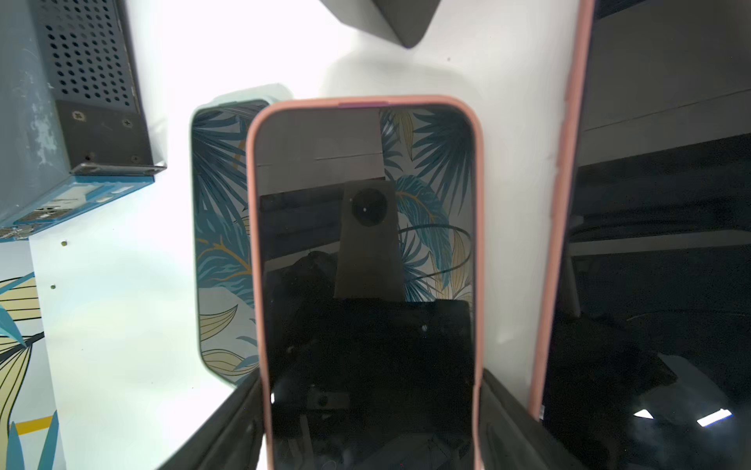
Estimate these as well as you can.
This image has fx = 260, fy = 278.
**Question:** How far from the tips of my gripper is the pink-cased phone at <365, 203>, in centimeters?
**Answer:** The distance separating the pink-cased phone at <365, 203> from the fingertips is 6.0 cm.

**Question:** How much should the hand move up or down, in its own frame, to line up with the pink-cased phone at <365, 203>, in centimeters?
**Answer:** The gripper's vertical error to the pink-cased phone at <365, 203>, expressed in its own frame, is 5.7 cm up.

